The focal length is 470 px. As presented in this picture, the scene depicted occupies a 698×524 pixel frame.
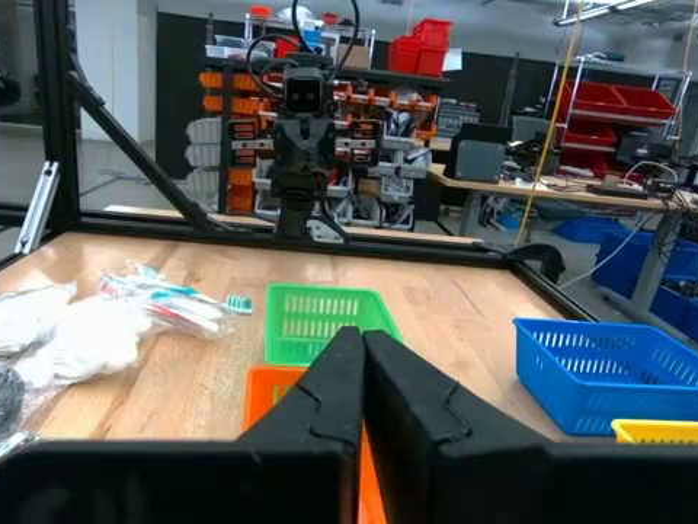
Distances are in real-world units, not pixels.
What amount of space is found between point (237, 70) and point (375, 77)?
0.787 metres

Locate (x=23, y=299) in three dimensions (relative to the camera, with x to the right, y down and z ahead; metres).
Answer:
(-0.312, 0.035, 0.426)

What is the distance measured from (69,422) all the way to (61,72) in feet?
1.837

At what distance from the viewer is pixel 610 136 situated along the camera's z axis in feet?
15.076

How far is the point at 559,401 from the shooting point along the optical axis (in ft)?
1.319

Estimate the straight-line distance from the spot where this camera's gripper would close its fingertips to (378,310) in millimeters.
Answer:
365

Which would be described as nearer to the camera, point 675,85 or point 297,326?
point 297,326

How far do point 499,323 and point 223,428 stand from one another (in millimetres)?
388

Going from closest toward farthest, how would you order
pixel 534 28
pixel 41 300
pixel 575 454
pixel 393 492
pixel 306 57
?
pixel 575 454 < pixel 393 492 < pixel 41 300 < pixel 306 57 < pixel 534 28

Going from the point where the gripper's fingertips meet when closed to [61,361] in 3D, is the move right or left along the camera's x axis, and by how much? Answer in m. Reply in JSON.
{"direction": "left", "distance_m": 0.233}

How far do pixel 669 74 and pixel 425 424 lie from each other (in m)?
5.848

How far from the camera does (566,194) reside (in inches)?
93.70

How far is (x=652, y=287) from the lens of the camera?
9.931 ft

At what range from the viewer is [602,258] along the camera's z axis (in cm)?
350.4

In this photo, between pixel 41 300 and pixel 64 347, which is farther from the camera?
pixel 41 300

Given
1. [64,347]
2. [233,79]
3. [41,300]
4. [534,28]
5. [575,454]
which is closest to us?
[575,454]

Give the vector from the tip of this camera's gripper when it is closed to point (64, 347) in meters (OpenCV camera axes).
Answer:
(-0.240, 0.052, 0.266)

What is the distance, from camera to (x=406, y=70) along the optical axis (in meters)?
2.377

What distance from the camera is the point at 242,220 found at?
860mm

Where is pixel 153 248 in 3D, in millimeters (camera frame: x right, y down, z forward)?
(-303, -21, 707)

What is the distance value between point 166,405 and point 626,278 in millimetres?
3521

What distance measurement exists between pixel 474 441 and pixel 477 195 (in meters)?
2.882

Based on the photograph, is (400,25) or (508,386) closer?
(508,386)

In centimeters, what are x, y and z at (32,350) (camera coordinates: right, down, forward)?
(-26.9, 7.5, 37.8)

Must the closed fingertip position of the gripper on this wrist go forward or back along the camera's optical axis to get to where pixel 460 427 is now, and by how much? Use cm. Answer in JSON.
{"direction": "back", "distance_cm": 4.8}

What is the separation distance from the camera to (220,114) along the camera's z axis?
9.061ft

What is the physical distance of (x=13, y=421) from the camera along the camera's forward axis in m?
0.310
